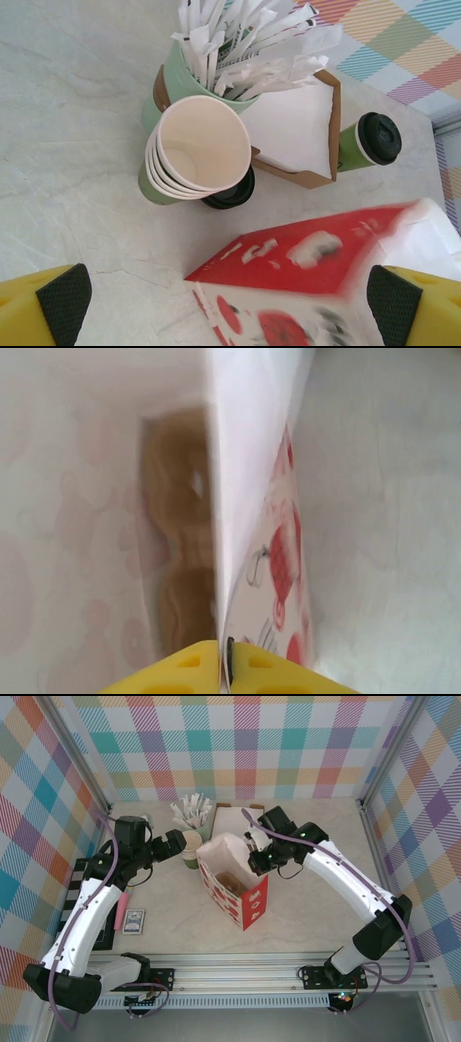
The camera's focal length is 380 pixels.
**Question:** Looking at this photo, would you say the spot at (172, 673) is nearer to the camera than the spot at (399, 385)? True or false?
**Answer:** true

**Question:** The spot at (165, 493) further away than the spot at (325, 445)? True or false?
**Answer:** false

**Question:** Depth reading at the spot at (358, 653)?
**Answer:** From where the picture was taken, the spot at (358, 653) is about 29.9 centimeters away.

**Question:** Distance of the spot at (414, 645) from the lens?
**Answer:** The z-distance from the camera to the spot at (414, 645) is 29.0 centimeters.

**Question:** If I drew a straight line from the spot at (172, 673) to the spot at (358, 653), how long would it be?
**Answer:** The vector from the spot at (172, 673) to the spot at (358, 653) has a length of 26.2 centimeters.

